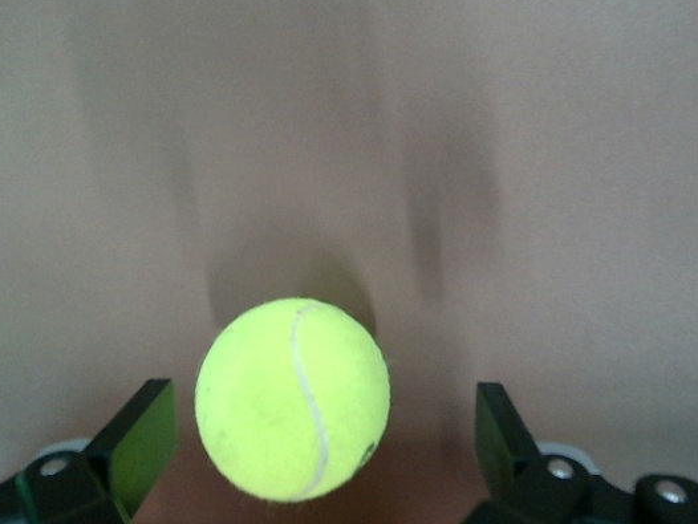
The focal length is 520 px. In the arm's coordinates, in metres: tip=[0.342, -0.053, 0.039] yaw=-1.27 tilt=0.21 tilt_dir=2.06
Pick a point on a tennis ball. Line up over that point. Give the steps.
Tennis ball: at (291, 385)
Spot straight below the gripper: (330, 394)
Gap right in the picture ≈ -0.003 m
Gap up in the picture ≈ 0.017 m
Picture right, in the arm's axes = (cos(yaw), sin(yaw)) = (cos(-1.27), sin(-1.27)) = (0.296, -0.955)
Picture up, in the arm's axes = (-sin(yaw), cos(yaw)) = (0.955, 0.296)
Move = gap right * picture right + gap up * picture up = -0.003 * (0.296, -0.955) + 0.017 * (0.955, 0.296) = (0.015, 0.008) m
Target = tip + move = (0.342, -0.053) + (0.015, 0.008) = (0.357, -0.045) m
Length of the move = sqrt(0.015^2 + 0.008^2) = 0.017 m
Lined up already (within 0.02 m)? 0.017 < 0.02, so yes
